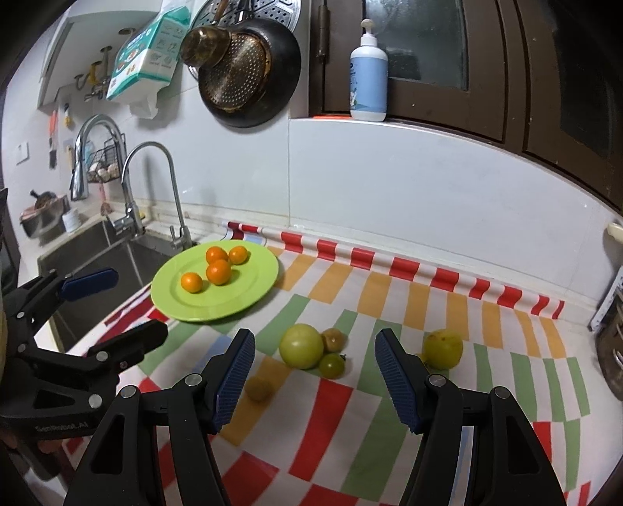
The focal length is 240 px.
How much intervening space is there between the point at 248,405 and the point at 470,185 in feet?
1.345

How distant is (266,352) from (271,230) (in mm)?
257

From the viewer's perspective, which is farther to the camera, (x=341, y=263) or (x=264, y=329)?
(x=341, y=263)

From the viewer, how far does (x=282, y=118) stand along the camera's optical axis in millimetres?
355

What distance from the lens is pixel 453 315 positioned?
318mm

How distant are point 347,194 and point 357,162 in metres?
0.058

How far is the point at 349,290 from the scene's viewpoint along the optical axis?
368mm

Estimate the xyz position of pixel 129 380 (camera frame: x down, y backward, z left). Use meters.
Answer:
(0.136, -0.201, 0.225)

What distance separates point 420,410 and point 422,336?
255 mm

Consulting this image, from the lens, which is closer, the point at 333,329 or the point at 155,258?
the point at 333,329

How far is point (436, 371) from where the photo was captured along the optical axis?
24.0 centimetres

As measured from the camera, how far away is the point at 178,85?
376mm

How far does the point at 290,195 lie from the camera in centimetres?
43.1

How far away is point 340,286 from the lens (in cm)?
37.8

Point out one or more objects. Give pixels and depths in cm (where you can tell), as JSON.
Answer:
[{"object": "sink", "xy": [116, 265]}, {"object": "large green fruit", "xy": [301, 346], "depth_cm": 23.3}, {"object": "small yellowish fruit", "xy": [259, 387], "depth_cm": 20.9}, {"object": "green plate", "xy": [249, 295], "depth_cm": 33.2}, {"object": "tissue pack", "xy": [145, 54]}, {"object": "pump bottle", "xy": [368, 74], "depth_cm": 26.8}]

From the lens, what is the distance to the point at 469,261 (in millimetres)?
349

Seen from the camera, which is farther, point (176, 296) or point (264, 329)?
point (176, 296)

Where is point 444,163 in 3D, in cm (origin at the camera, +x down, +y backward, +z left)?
(-15.5, -29.4, -19.2)
